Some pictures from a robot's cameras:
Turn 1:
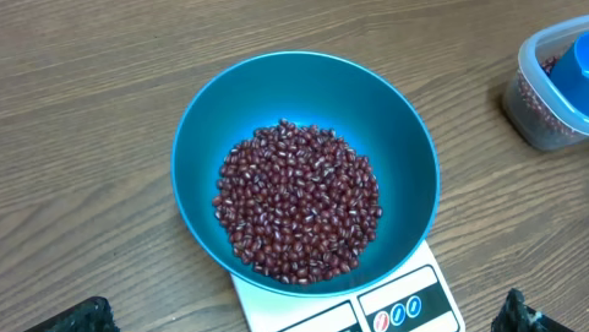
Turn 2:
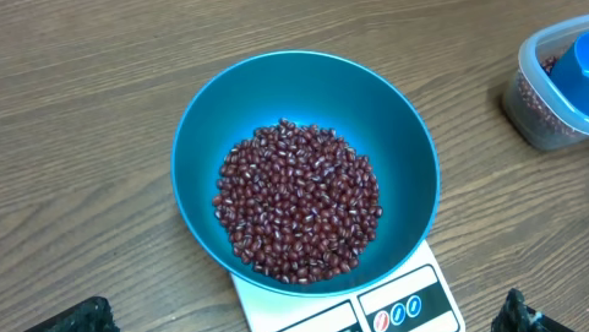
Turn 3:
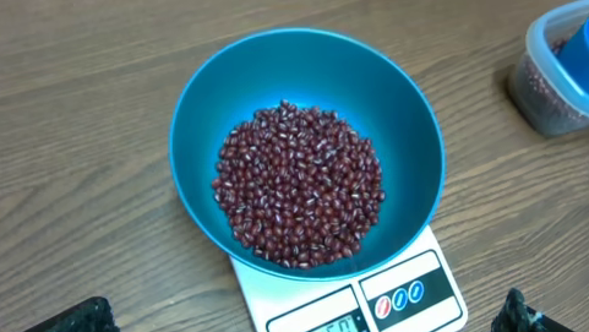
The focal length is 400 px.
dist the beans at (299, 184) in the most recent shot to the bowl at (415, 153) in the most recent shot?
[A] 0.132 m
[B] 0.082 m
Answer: B
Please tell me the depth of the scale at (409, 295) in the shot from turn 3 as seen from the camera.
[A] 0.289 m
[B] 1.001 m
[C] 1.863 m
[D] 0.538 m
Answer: A
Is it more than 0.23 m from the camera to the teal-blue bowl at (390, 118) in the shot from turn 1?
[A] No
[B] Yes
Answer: B
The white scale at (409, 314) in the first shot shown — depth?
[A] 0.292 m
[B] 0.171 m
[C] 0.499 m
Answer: A
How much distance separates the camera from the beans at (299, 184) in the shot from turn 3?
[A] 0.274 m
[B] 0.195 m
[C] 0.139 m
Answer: A
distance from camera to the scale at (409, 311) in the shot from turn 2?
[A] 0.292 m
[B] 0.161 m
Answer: A
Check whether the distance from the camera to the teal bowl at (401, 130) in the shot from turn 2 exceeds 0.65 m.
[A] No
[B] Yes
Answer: A
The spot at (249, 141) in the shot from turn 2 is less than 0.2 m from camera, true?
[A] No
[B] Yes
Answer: A
